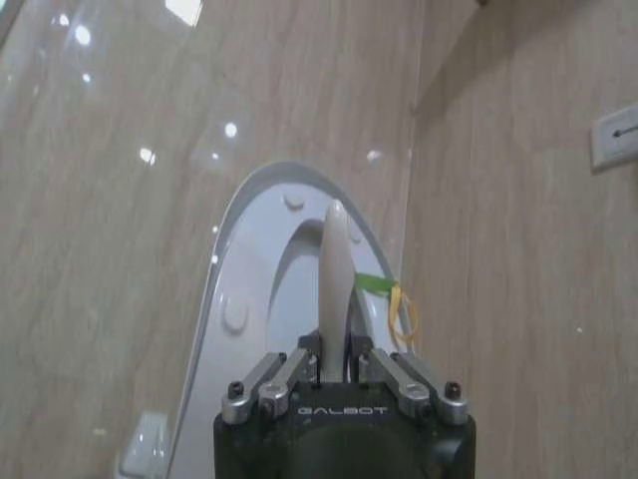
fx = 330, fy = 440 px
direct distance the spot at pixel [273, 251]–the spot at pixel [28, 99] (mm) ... 600
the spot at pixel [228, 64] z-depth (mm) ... 897
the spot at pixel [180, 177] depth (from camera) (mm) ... 805
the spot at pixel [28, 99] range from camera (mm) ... 678
